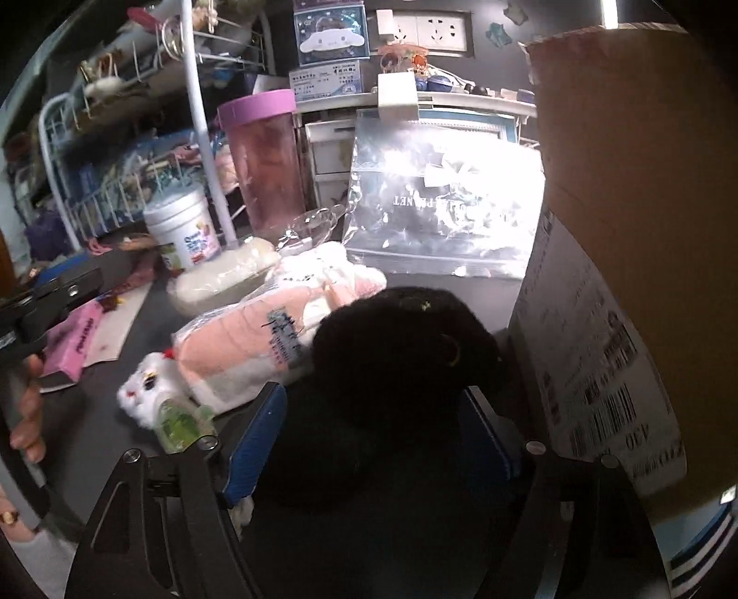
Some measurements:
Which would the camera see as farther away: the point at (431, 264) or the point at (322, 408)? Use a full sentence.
Of the point at (431, 264) and the point at (322, 408), the one sitting further away is the point at (431, 264).
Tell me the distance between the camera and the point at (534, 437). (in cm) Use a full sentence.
From the lens, the point at (534, 437) is about 12.8 cm away.
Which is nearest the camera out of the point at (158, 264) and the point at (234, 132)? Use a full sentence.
Between the point at (158, 264) and the point at (234, 132), the one closer to the camera is the point at (234, 132).
